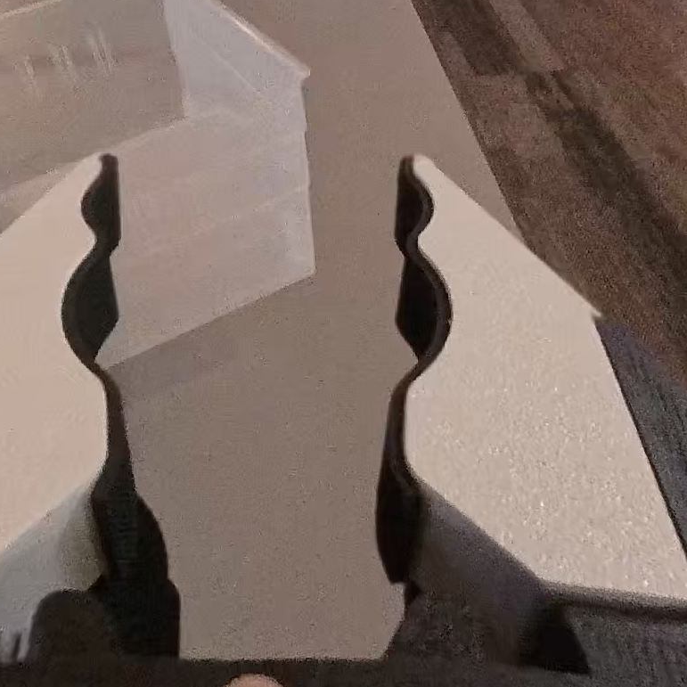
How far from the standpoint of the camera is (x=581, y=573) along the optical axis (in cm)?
7.1

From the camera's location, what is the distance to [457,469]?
78mm

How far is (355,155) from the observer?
517mm

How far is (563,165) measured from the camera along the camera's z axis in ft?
5.358

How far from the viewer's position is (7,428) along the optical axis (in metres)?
0.076
